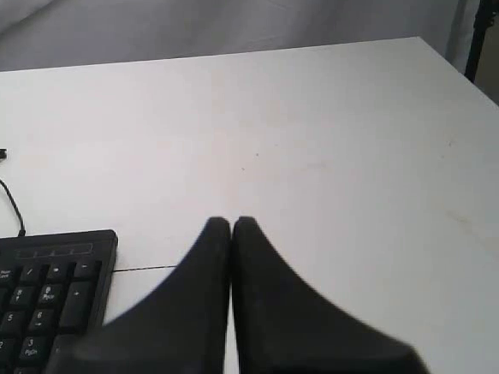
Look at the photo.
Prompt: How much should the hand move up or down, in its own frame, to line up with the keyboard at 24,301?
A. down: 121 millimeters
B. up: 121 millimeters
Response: A. down: 121 millimeters

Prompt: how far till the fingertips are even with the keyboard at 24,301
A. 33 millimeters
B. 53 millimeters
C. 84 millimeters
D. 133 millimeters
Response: D. 133 millimeters

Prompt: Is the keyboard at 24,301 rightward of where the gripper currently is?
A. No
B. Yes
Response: A. No

